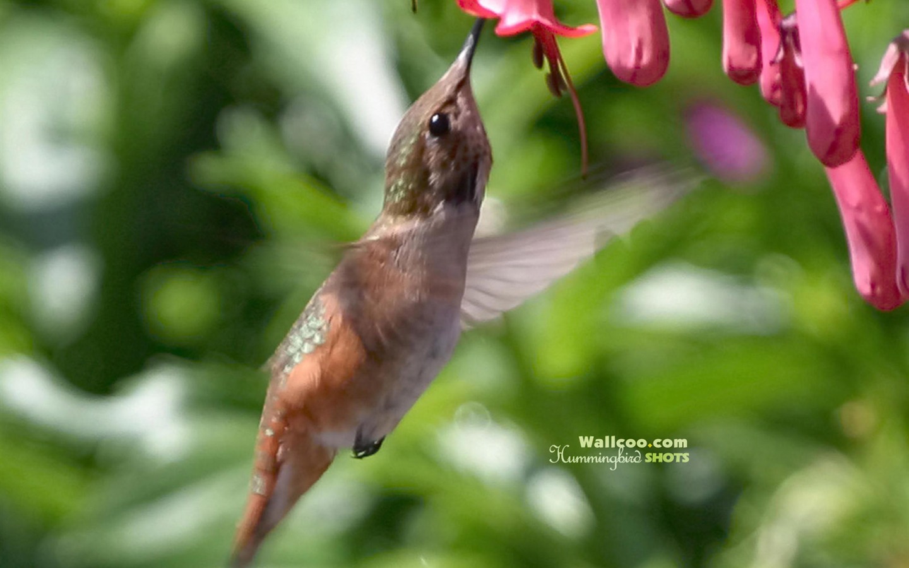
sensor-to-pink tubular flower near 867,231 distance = 29 centimeters.
